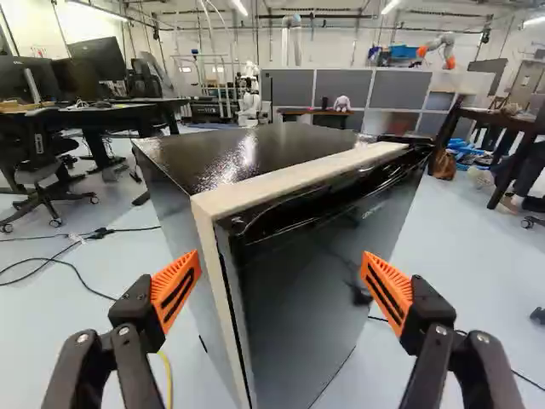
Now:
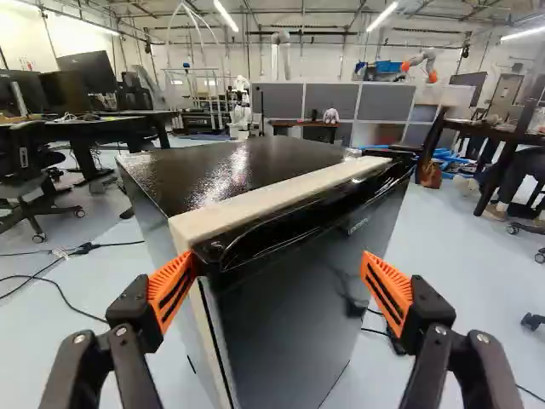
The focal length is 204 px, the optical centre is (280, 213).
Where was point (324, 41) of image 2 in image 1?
[336, 24]
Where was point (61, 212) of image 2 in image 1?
[76, 198]
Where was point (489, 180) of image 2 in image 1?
[504, 172]
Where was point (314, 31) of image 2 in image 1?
[326, 14]
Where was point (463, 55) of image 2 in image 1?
[483, 41]
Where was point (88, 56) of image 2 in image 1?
[98, 43]
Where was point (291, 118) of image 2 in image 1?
[301, 106]
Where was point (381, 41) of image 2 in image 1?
[396, 24]
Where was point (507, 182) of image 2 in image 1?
[523, 175]
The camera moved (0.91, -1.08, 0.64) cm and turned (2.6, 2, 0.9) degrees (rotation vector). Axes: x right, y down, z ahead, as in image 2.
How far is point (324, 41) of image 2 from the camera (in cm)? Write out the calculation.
Match in image 1: (336, 24)
Lens distortion: small
Corrected for the turn = (336, 24) rotated by (-2.6, -2, -0.9) degrees = (324, 41)
Shift in x = 324 - 324 = 0 px, too small to triangulate
Estimated depth ~ 604.2 cm
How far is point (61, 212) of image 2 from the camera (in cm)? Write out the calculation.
Match in image 1: (76, 198)
Lens distortion: too large to triangulate
Estimated depth ~ 174.2 cm
